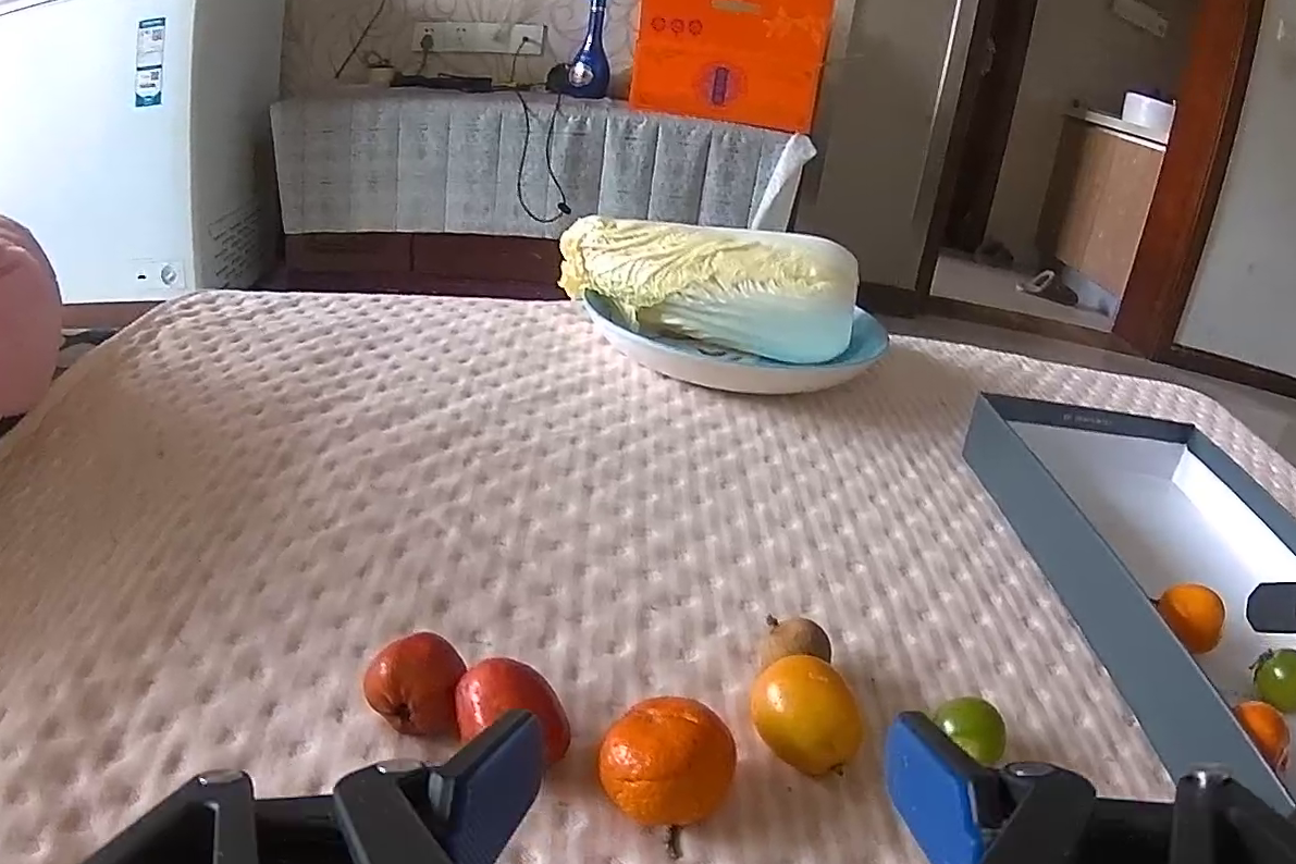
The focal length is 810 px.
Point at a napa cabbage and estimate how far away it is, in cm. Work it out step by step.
Pixel: (719, 286)
Endpoints: (562, 262), (853, 307)
Apparent size = √((853 - 562)² + (307 - 262)²) = 294 px
Physical size ≈ 19.2 cm
Depth = focal length × physical size / apparent size = 810 × 19.2 / 294 = 52.9 cm
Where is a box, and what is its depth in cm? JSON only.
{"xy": [1078, 531], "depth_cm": 33.9}
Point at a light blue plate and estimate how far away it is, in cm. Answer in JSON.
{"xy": [719, 368], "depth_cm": 45.5}
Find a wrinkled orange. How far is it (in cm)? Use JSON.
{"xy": [667, 760], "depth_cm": 21.4}
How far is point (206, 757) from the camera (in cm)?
21.0
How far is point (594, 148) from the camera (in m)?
1.617
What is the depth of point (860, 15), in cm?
182.1
